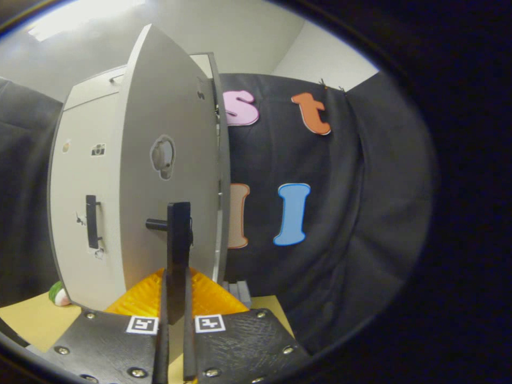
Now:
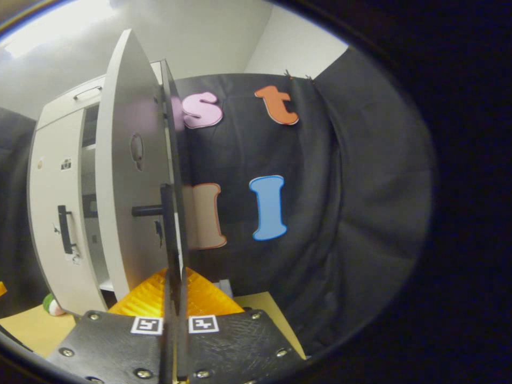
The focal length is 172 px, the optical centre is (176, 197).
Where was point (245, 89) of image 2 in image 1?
[282, 92]
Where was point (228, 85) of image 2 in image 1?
[265, 86]
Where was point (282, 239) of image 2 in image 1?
[299, 246]
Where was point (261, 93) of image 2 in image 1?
[297, 99]
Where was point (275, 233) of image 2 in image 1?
[293, 240]
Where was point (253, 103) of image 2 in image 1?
[289, 108]
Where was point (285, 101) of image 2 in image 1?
[319, 110]
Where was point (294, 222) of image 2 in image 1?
[313, 231]
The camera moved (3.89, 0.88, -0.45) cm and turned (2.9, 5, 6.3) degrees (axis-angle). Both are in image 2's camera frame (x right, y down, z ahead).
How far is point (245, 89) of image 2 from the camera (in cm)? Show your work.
In image 1: (282, 92)
Lens distortion: too large to triangulate
Estimated depth ≈ 47.6 cm
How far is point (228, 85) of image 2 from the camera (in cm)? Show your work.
In image 1: (265, 86)
Lens distortion: too large to triangulate
Estimated depth ≈ 48.1 cm
